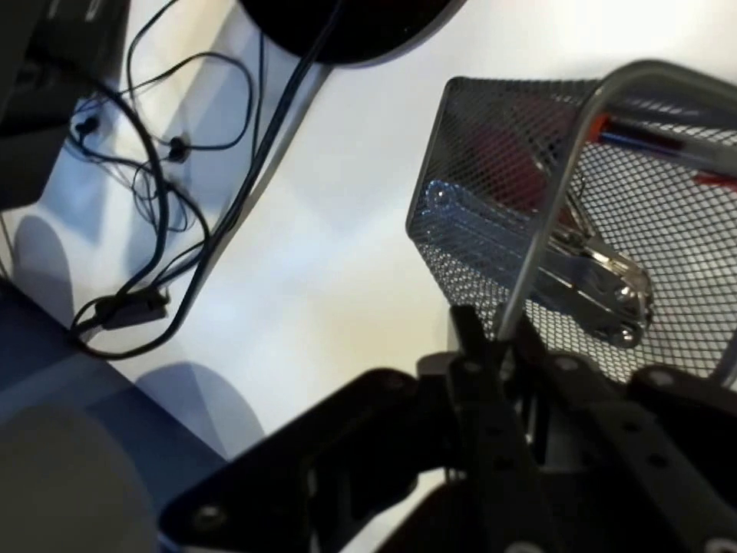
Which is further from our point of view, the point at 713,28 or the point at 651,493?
the point at 713,28

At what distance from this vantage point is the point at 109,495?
40.4 cm

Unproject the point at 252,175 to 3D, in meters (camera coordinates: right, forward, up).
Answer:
(-0.084, 0.409, 0.073)

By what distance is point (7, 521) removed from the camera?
1.180 ft

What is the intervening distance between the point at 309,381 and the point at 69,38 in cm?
29.0

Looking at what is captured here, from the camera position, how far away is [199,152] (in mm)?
449

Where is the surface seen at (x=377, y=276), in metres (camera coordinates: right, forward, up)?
(0.006, 0.404, 0.000)

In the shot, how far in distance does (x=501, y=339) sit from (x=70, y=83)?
0.301 m

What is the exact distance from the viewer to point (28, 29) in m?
0.246

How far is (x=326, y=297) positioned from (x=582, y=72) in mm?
234

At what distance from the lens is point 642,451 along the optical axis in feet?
0.295

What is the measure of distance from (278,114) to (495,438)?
1.139 ft

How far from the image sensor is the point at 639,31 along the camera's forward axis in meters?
0.286

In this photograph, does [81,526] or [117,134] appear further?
[117,134]

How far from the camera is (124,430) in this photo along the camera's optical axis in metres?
0.563

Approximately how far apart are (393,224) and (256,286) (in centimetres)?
14.1

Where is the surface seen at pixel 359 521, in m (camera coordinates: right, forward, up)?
(-0.002, 0.112, -0.049)

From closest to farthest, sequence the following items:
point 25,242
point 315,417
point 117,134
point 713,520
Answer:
1. point 713,520
2. point 315,417
3. point 117,134
4. point 25,242

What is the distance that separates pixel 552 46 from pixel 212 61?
0.244 metres

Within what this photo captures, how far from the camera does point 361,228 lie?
1.310 ft

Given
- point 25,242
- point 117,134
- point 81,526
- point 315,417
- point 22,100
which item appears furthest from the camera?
point 25,242

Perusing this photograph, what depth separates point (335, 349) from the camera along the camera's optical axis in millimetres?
443

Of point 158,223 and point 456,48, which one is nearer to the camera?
point 456,48
